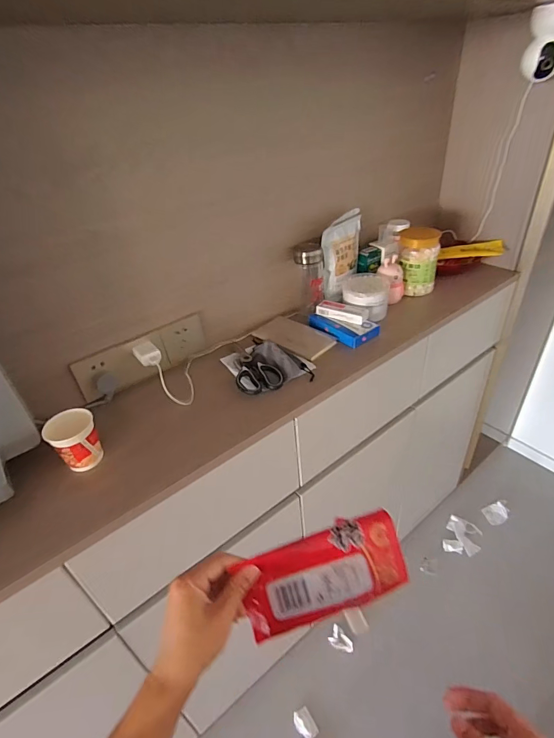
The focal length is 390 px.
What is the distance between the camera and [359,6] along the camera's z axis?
74.0cm

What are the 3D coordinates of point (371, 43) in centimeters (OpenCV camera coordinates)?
(19.3, -66.1, 80.0)

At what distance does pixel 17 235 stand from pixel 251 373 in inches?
16.85

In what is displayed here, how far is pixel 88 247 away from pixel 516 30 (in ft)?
3.20

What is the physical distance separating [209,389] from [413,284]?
563 millimetres

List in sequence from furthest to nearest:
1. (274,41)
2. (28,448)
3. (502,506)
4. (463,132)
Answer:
1. (502,506)
2. (463,132)
3. (274,41)
4. (28,448)

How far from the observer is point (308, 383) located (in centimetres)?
73.5

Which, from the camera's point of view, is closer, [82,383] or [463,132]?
[82,383]

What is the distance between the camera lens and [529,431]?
1.61 meters

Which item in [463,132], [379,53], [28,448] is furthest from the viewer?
[463,132]

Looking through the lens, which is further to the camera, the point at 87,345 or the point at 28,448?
the point at 87,345

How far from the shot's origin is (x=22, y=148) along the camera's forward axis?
1.854ft

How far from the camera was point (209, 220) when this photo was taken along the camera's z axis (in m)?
0.77

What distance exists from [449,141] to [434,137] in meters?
0.04

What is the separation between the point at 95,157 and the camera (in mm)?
631

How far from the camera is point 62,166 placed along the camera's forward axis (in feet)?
1.99

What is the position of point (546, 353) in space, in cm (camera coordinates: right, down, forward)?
(101.5, -5.8, 145.9)

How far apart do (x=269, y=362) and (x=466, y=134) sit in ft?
2.59

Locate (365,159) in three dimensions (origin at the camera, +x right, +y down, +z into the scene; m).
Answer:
(0.210, -0.496, 0.928)

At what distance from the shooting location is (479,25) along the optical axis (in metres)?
0.87

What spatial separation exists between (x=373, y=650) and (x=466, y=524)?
58.2 centimetres

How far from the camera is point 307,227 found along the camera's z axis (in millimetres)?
915

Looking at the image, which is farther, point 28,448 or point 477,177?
point 477,177
